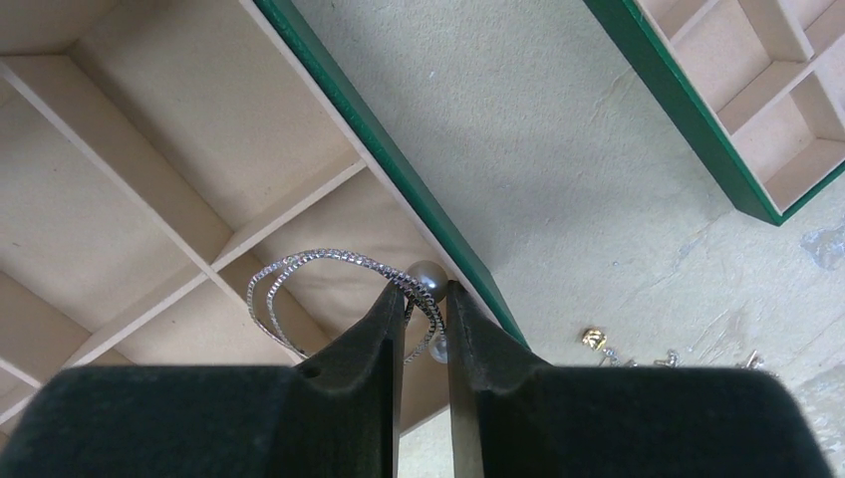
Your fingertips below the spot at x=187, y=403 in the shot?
no
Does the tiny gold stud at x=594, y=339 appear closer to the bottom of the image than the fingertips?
yes
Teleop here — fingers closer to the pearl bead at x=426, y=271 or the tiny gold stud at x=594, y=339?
the pearl bead
